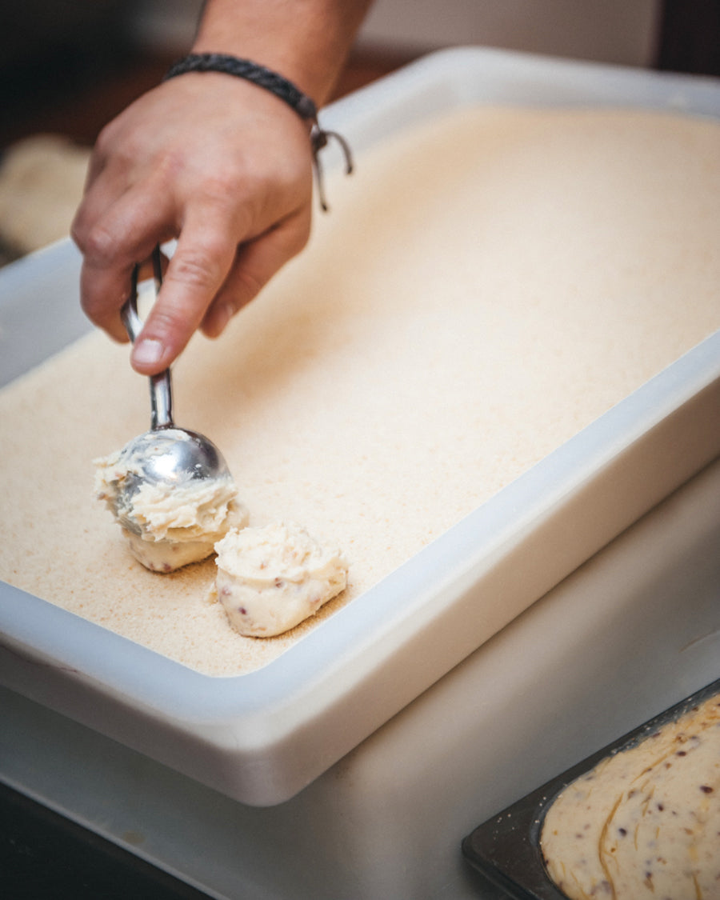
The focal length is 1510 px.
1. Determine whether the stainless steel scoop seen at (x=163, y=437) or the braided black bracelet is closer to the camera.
the stainless steel scoop
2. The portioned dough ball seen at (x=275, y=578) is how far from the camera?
57.0 centimetres
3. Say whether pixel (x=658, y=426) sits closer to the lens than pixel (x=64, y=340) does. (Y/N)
Y
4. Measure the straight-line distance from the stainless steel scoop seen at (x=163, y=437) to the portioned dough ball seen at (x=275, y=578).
8.9 centimetres
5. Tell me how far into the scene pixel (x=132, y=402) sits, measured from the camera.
73.3 centimetres
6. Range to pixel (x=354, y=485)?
64.8 centimetres
